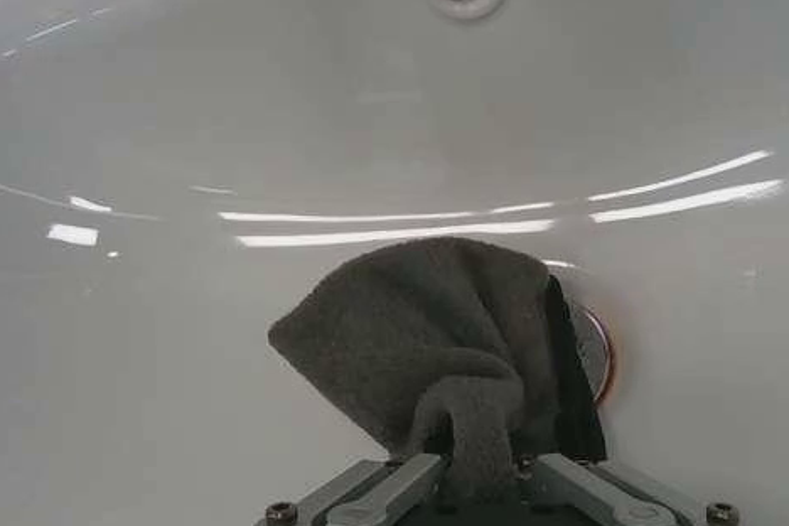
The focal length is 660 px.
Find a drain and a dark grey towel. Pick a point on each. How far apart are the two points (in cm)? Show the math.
Drain: pixel (599, 353), depth ~ 22.9 cm
Dark grey towel: pixel (412, 339), depth ~ 20.2 cm
Offset in the image plane ~ 6.4 cm
Depth offset = 22.9 - 20.2 = 2.7 cm
Straight-line distance = sqrt(offset in the image plane**2 + depth offset**2) = sqrt(6.4**2 + 2.7**2) = 6.9 cm
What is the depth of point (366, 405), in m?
0.202
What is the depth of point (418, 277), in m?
0.204
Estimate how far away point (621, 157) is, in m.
0.231
